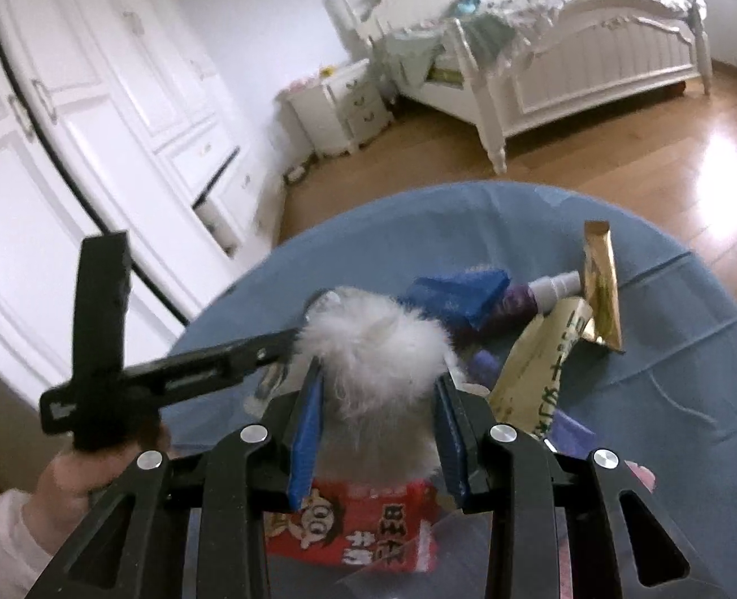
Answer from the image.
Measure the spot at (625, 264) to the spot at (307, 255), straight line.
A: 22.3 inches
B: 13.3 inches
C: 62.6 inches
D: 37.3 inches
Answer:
B: 13.3 inches
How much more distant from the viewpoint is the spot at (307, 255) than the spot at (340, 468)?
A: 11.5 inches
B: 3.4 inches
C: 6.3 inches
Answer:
A: 11.5 inches
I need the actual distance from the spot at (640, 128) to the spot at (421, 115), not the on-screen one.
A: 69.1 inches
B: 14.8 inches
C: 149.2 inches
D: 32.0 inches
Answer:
A: 69.1 inches
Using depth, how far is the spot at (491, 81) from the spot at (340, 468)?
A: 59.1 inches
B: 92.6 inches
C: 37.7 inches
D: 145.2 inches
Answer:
A: 59.1 inches
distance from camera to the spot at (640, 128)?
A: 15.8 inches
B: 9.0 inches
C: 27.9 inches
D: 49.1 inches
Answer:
D: 49.1 inches
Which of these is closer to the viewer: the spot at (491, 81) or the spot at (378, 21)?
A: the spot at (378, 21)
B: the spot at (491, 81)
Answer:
B: the spot at (491, 81)
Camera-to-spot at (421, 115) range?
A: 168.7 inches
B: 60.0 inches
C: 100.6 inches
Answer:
C: 100.6 inches
